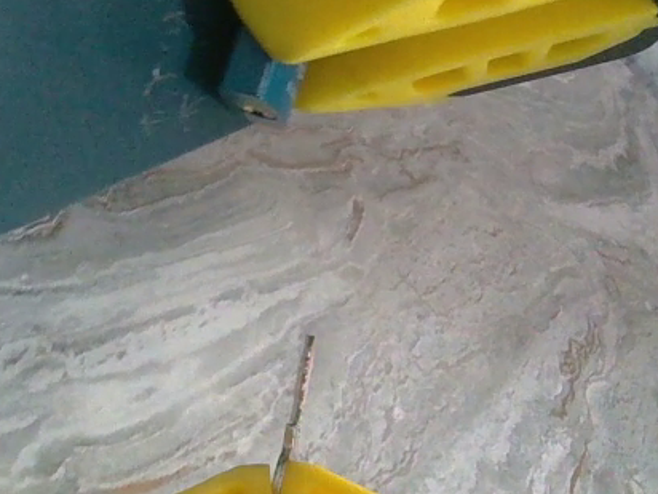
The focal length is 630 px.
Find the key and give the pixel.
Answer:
(301, 381)

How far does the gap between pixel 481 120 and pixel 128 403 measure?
27.5 centimetres

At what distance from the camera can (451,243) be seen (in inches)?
11.12

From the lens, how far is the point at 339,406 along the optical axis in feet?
0.646

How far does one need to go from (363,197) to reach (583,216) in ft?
0.579

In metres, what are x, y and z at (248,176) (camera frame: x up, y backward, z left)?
(0.026, -0.228, 0.030)

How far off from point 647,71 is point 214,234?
23.38 inches

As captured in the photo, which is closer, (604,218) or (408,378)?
(408,378)

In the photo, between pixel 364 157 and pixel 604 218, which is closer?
pixel 364 157

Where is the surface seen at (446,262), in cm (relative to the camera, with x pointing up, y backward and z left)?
(-0.7, -27.2, -4.9)

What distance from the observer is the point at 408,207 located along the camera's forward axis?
278 millimetres

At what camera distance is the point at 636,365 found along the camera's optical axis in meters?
0.323

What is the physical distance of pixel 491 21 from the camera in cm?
9.9

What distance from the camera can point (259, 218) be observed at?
220mm

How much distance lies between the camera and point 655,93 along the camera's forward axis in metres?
0.660

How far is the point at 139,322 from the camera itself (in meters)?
0.170

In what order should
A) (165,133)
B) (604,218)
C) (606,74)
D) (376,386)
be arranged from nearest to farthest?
(165,133), (376,386), (604,218), (606,74)

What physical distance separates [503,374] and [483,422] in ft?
0.094
